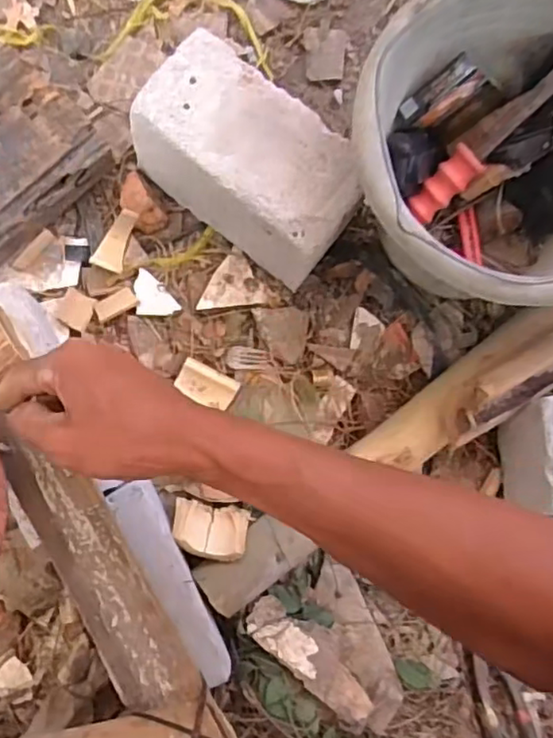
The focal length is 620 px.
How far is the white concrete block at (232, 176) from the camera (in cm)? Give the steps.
Endpoints: (147, 80), (341, 232)
Physical size ≈ 22.5 cm
Size in the image = √((341 - 147)² + (232 - 80)²) = 246 px
Distance from the camera = focal length · physical size / size in the image = 620 · 22.5 / 246 = 56.7 cm
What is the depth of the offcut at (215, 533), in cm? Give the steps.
Endpoints: (172, 523), (247, 535)
Physical size ≈ 6.9 cm
Size in the image = √((247 - 172)² + (535 - 523)²) = 76 px
Distance from the camera = focal length · physical size / size in the image = 620 · 6.9 / 76 = 56.3 cm
